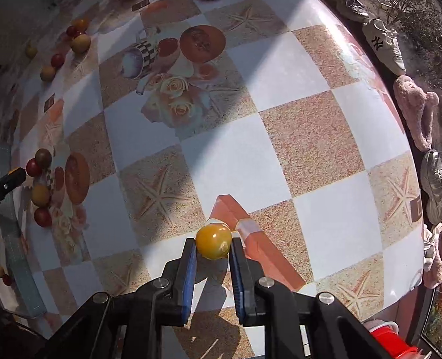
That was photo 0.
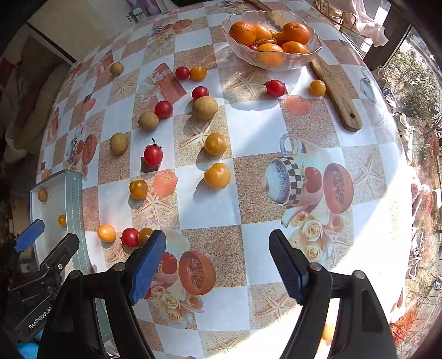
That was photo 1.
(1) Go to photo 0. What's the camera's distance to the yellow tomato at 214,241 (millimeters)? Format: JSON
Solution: {"value_mm": 103}
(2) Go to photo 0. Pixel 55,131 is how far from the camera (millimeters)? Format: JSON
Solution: {"value_mm": 172}
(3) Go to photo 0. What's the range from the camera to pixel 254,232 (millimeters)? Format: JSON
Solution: {"value_mm": 135}
